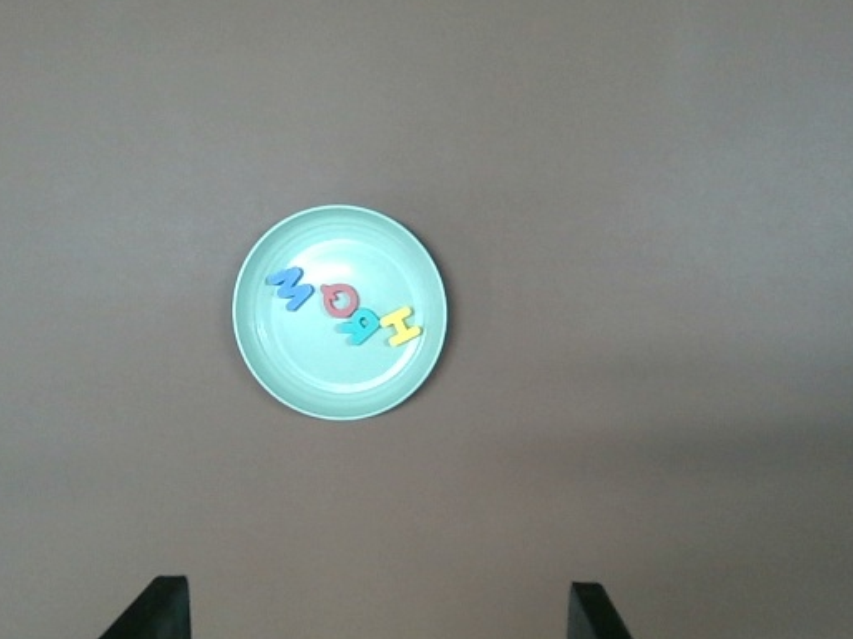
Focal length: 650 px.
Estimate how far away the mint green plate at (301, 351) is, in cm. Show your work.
Physical size ≈ 19.9 cm
Edge pixels: (339, 206), (339, 419)
Size in pixels = 419 − 206 = 213 px
Distance from the camera = focal length × physical size ÷ size in pixels = 650 × 19.9 ÷ 213 = 60.7 cm
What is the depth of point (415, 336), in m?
0.613
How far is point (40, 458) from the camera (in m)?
0.645
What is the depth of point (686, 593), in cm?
65.4
